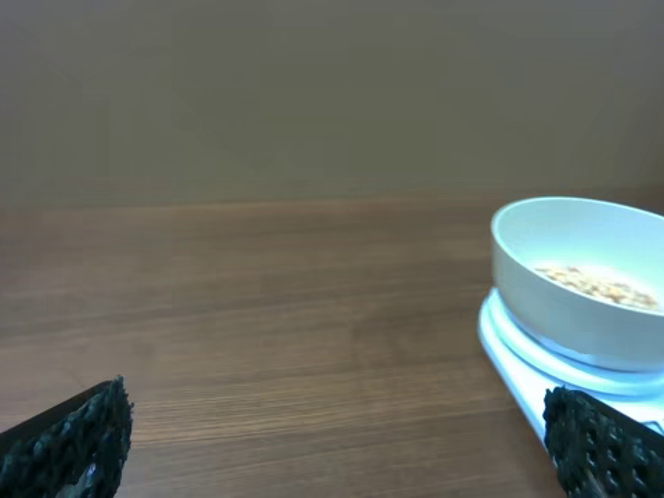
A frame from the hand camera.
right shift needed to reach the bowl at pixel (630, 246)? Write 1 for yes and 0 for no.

1

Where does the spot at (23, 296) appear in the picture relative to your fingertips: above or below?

Above.

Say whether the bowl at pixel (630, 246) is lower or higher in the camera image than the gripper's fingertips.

Higher.

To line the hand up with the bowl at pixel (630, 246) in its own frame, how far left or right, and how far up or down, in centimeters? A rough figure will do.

Right 24 centimeters / down 9 centimeters.

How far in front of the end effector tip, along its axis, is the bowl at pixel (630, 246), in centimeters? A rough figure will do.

27 centimeters.

